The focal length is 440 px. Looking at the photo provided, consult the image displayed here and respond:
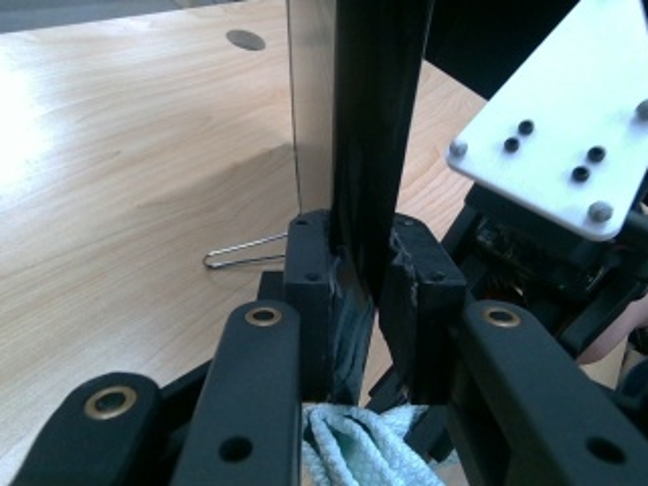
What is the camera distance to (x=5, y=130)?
0.324m

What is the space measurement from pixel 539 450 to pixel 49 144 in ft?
1.241

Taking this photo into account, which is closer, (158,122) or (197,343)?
(197,343)

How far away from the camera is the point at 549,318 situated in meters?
0.171

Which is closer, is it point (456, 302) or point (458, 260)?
point (456, 302)

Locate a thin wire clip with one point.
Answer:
(246, 252)

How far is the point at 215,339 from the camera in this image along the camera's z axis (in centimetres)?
27.3

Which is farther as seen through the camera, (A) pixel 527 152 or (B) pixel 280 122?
(B) pixel 280 122

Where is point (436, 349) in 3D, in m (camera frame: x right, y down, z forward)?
(0.021, 0.020, 0.083)

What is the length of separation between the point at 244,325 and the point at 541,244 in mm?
117

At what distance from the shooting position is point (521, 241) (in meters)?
0.170

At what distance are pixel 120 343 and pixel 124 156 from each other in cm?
16.4

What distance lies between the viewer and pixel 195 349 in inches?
10.41

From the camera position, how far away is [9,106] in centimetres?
34.1

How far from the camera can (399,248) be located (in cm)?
9.4

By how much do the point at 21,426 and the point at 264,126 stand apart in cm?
31.4

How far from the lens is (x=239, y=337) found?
2.73 inches

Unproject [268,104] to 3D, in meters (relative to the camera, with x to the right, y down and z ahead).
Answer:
(-0.059, -0.145, 0.459)
